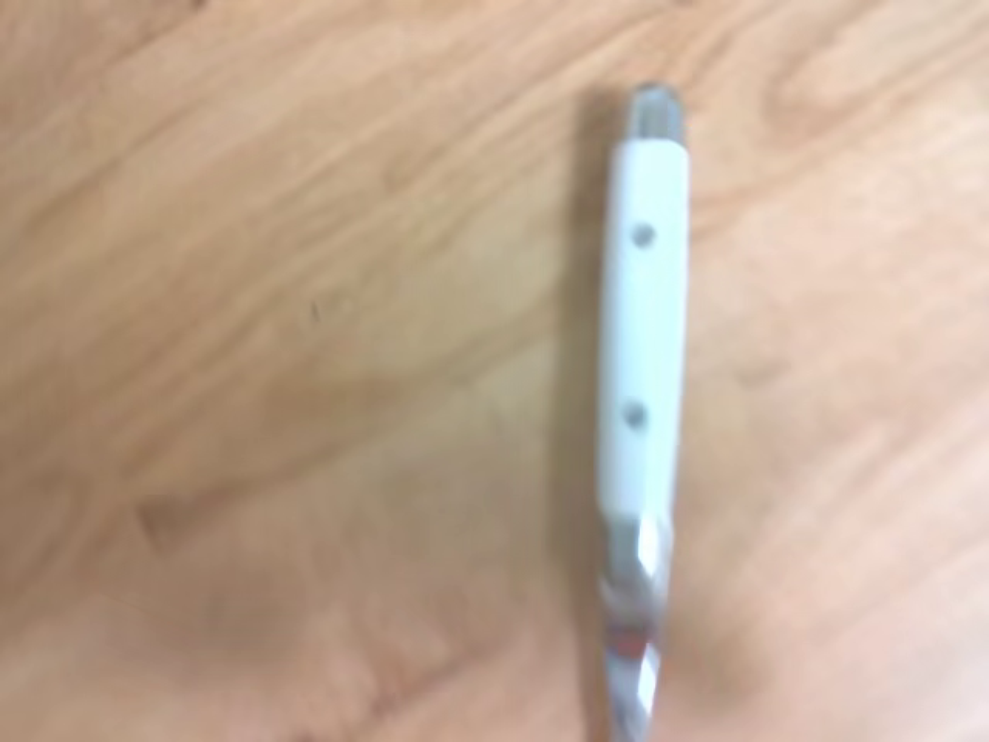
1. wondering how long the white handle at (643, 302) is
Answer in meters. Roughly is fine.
About 0.08 meters, I think.
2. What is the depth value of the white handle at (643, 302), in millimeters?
182 millimeters, roughly.
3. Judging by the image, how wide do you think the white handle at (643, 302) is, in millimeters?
16 millimeters wide.
